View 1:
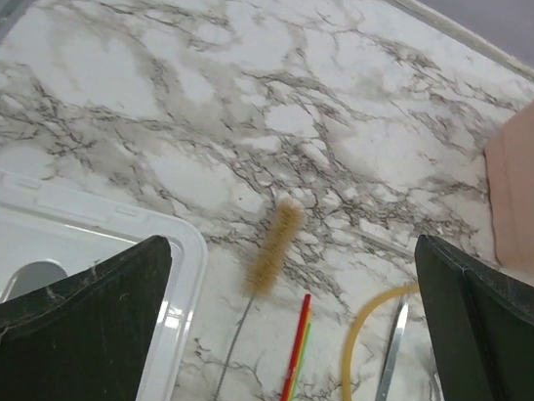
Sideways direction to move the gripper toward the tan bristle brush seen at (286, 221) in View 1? Left.
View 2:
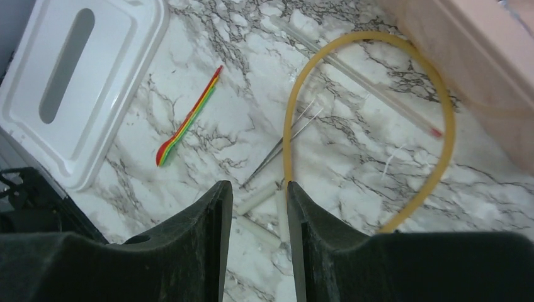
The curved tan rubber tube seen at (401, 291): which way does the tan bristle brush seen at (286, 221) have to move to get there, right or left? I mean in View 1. Right.
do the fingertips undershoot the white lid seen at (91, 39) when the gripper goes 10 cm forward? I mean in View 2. Yes.
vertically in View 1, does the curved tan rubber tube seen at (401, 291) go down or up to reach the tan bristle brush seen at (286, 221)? Up.
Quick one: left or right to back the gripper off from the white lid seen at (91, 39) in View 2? Right.
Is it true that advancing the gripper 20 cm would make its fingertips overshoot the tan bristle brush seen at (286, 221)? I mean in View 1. Yes.
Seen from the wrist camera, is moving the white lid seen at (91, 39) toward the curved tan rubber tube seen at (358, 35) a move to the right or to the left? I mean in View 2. Right.
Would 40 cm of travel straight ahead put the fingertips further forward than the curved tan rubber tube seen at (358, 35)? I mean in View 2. Yes.
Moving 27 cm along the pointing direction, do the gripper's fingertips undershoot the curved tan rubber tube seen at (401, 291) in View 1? No.
